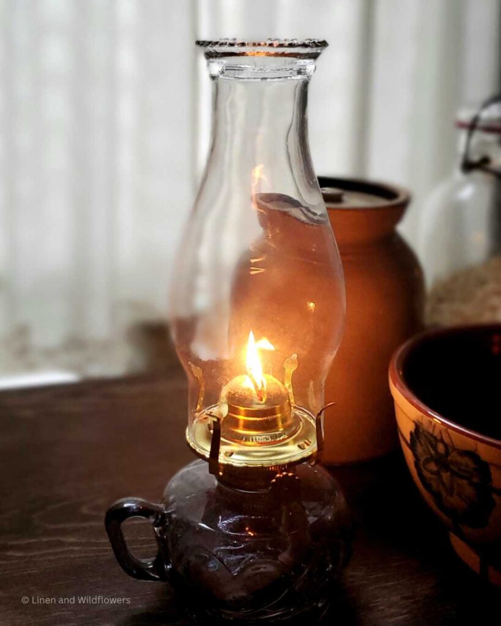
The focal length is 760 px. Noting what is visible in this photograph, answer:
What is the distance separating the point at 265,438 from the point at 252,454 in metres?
0.01

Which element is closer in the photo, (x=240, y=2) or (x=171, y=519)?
(x=171, y=519)

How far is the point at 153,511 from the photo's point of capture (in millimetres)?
373

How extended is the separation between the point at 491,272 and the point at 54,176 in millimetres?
494

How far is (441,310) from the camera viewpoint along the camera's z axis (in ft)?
2.13

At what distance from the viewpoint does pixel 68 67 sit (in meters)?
0.83

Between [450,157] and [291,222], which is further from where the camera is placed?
[450,157]

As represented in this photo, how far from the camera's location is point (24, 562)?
1.35 feet

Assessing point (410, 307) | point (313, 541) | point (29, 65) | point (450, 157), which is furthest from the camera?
point (450, 157)

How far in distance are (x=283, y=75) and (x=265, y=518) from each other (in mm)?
218

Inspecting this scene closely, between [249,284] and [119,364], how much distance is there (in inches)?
21.7

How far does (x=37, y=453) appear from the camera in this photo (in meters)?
0.52

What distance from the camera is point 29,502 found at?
469mm

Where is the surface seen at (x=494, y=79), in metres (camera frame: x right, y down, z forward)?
(0.32, -0.31, 0.99)

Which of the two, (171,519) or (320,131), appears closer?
(171,519)

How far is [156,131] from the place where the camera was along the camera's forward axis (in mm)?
879

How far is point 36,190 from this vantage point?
0.86 metres

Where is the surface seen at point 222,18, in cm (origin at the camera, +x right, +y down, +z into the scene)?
(-3, -33, 85)

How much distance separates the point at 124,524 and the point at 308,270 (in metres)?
0.18

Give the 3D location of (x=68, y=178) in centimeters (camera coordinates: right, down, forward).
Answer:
(-21, -15, 87)

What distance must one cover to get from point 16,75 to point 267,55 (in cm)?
55

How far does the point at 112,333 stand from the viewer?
37.5 inches

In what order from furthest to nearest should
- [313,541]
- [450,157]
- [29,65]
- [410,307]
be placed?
[450,157]
[29,65]
[410,307]
[313,541]
